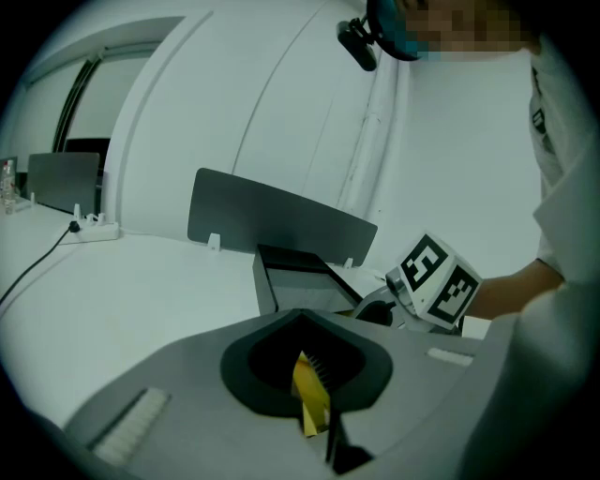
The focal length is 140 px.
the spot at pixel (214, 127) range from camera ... 398 millimeters
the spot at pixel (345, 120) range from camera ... 570 millimeters
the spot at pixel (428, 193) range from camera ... 652 millimeters
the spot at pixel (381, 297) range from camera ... 188 millimeters
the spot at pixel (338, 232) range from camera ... 599 millimeters
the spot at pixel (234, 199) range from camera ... 411 millimeters
